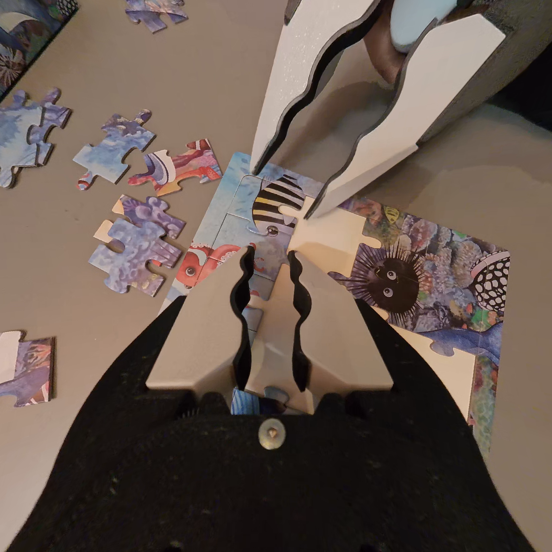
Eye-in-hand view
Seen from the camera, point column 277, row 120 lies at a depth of 0.117 metres.
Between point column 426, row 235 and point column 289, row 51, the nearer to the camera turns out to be point column 289, row 51.
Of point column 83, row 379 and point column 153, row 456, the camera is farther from point column 83, row 379.
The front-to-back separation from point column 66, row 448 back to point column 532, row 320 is 0.109 metres.
